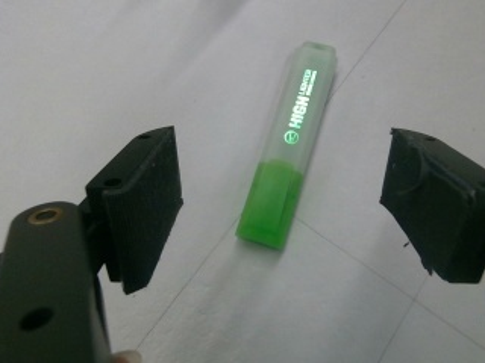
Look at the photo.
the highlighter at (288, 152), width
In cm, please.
2.5 cm.
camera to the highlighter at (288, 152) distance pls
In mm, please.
169 mm.
